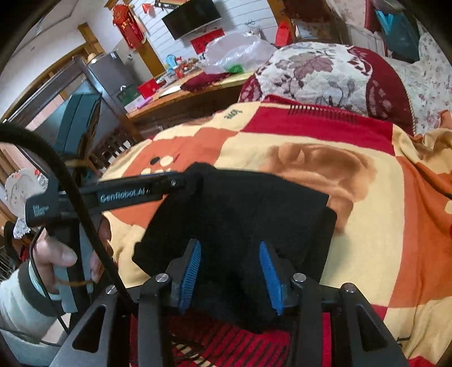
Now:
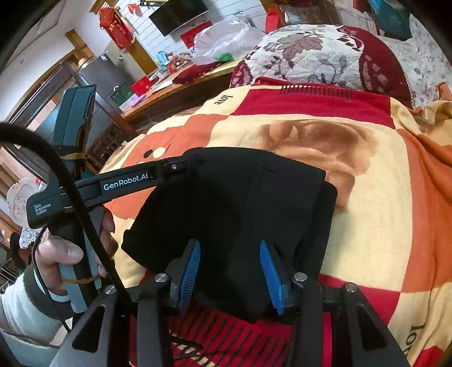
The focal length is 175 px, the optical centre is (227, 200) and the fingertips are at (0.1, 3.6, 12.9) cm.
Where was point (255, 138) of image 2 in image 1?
[264, 158]
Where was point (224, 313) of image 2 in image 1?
[228, 323]
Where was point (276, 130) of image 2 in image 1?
[284, 153]
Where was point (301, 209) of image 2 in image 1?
[302, 228]
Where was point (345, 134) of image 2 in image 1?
[348, 161]
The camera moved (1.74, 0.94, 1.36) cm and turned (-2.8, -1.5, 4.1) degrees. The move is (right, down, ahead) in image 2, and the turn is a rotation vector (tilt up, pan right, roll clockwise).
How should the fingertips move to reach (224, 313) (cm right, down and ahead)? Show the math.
Same point in image 1: (228, 323)
Lens distortion: too large to triangulate
Estimated depth ≈ 14.4 cm
Right of the camera ≈ -0.3 cm
Down from the camera ≈ 11.0 cm
From the fingertips = (right, down, depth) − fingertips = (-0.3, 11.0, 14.4) − (0.1, 3.6, 12.9) = (-0.4, 7.4, 1.5) cm
Would closing now pinch that exact spot? no
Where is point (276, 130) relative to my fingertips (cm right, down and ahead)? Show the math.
Same point in image 1: (284, 153)
Lens distortion: small
With the camera's turn undone = (284, 153) rotated by (2.8, 1.5, -4.1) degrees = (286, 139)
Disparity in x = 286 − 276 = 10 px
Pixels from centre = 286 − 227 = 59 px
Depth = (focal length × move right − pixels from centre × move ahead) ÷ disparity = (175 × 1.74 − 59 × 1.36) ÷ 10 = (304.5 − 80.24) ÷ 10 = 224.26 ÷ 10 = 22.4 cm
Right of the camera ≈ 6.9 cm
Down from the camera ≈ -9.8 cm
From the fingertips = (right, down, depth) − fingertips = (6.9, -9.8, 22.4) − (0.1, 3.6, 12.9) = (6.8, -13.4, 9.5) cm
Would closing now pinch that exact spot? no
